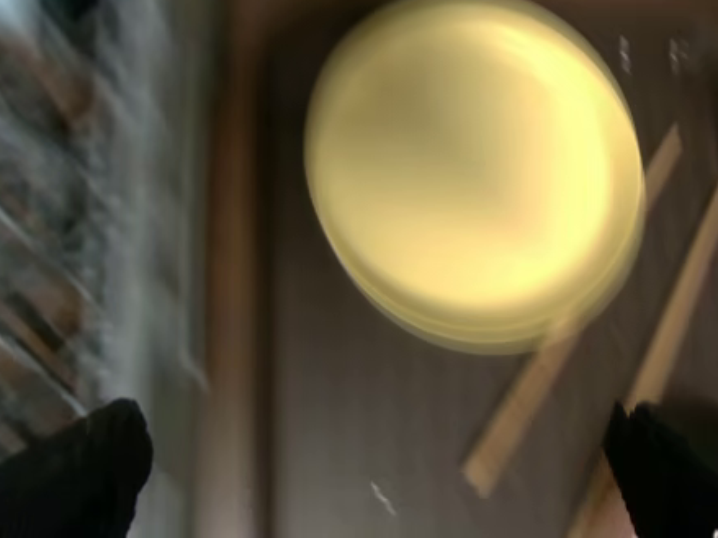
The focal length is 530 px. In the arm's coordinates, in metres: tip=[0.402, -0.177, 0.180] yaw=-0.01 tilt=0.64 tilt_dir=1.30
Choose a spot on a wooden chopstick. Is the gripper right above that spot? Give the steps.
Wooden chopstick: at (517, 407)
Going straight down, the gripper lands at: (307, 364)
Error right in the picture ≈ 0.114 m
Error up in the picture ≈ -0.023 m
Picture right, in the arm's axes = (cos(yaw), sin(yaw)) = (cos(-0.01), sin(-0.01)) = (1.000, -0.010)
Picture up, in the arm's axes = (-sin(yaw), cos(yaw)) = (0.010, 1.000)
Move = error right * picture right + error up * picture up = 0.114 * (1.000, -0.010) + (-0.023) * (0.010, 1.000) = (0.114, -0.024) m
Target = tip + move = (0.402, -0.177) + (0.114, -0.024) = (0.516, -0.201) m
Length of the move = sqrt(0.114^2 + (-0.024)^2) = 0.116 m
Lined up (within 0.02 m)? 0.116 >= 0.02, so no
